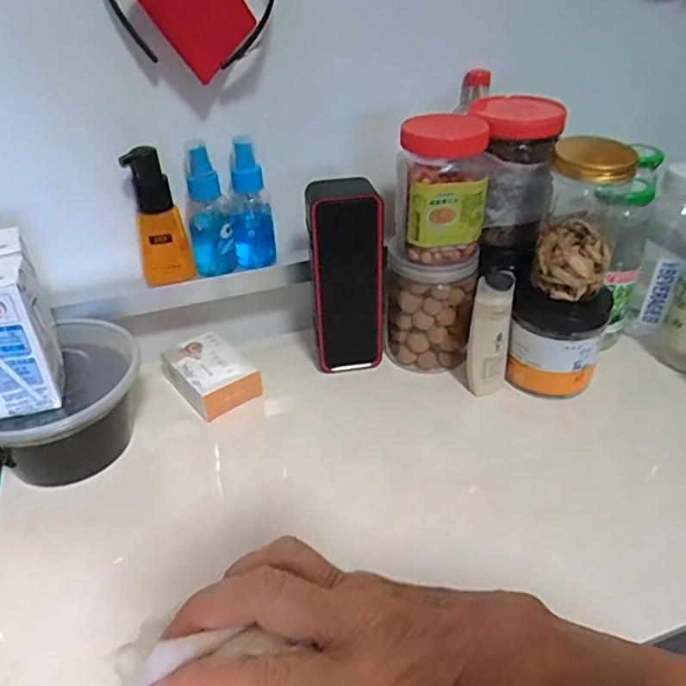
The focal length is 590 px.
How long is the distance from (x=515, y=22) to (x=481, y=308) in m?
0.504

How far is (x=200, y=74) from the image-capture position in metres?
0.455

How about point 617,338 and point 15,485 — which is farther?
point 617,338

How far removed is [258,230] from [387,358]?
0.176 m

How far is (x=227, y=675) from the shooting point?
21.1cm

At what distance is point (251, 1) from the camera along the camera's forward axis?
46.2 cm

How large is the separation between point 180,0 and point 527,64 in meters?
0.554

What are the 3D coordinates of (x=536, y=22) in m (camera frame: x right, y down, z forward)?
(0.242, -0.401, 0.739)

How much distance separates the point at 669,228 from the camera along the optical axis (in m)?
0.580

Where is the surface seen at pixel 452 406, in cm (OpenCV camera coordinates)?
(10.0, 5.8, 53.7)

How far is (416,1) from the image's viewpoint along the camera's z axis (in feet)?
2.905

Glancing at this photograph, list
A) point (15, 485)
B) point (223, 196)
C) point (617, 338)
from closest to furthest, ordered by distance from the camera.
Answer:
point (15, 485) < point (223, 196) < point (617, 338)

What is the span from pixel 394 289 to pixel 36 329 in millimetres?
293

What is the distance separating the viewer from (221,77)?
0.480 metres

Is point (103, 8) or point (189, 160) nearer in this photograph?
point (103, 8)

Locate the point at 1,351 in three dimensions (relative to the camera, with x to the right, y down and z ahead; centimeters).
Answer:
(-22.8, 0.5, 39.3)

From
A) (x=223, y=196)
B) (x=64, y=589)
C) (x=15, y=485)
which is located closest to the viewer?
(x=64, y=589)

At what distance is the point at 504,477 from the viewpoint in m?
0.492

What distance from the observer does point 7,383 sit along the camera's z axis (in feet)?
1.341

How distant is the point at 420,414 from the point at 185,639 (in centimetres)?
34.4

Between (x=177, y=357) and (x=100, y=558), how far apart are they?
0.643 ft

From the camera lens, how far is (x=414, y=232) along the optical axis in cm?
49.1
